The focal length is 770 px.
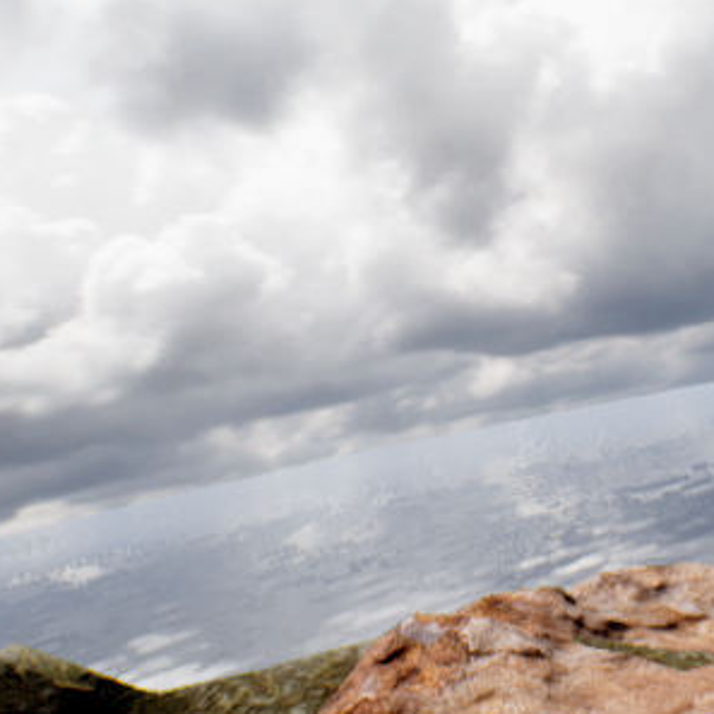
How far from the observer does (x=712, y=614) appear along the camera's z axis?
126 ft

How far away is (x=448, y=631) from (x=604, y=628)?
409 inches

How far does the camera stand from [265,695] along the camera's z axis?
106 feet

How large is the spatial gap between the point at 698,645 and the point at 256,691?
19.0m

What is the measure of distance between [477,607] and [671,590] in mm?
13965

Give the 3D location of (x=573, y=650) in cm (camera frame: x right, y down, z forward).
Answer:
(865, 1107, 3055)

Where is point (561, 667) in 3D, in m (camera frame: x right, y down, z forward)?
(7.06, 10.06, 26.45)

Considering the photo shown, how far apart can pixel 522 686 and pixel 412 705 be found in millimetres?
3471

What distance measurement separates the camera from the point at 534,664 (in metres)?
26.0

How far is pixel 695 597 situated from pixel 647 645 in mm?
8876

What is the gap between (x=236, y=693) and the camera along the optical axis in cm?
3290

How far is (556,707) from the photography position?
2313 cm

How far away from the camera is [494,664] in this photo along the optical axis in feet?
84.8

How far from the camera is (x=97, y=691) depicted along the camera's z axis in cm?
3323

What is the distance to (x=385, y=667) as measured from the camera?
96.9 ft

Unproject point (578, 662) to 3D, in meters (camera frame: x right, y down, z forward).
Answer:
(8.07, 10.53, 27.94)

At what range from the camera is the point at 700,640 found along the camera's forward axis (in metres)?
35.6

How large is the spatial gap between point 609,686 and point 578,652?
4675 millimetres
